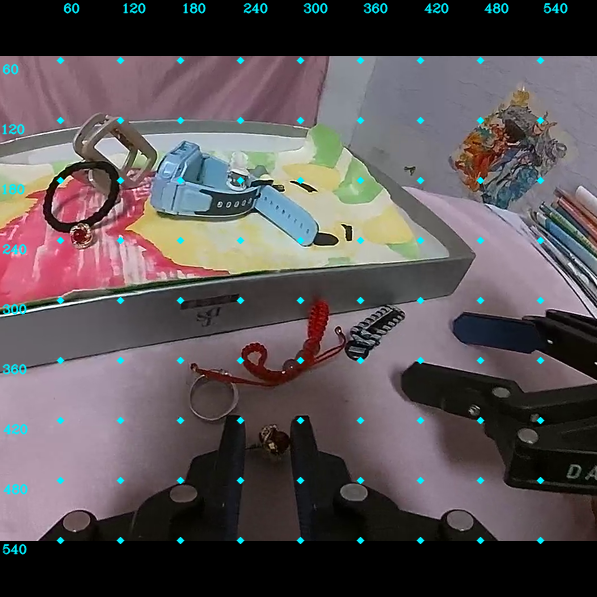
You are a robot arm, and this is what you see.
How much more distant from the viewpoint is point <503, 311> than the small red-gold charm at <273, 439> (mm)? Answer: 130 millimetres
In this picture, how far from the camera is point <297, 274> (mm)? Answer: 144 millimetres
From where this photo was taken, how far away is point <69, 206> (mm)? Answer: 202 millimetres
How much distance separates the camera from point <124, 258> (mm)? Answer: 173 millimetres
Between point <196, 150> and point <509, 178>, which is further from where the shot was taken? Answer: point <509, 178>
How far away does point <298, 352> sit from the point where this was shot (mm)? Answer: 160 millimetres
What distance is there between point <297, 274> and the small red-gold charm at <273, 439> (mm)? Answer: 66 millimetres
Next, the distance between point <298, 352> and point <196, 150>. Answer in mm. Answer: 150 millimetres
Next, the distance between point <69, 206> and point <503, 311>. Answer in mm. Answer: 335 millimetres
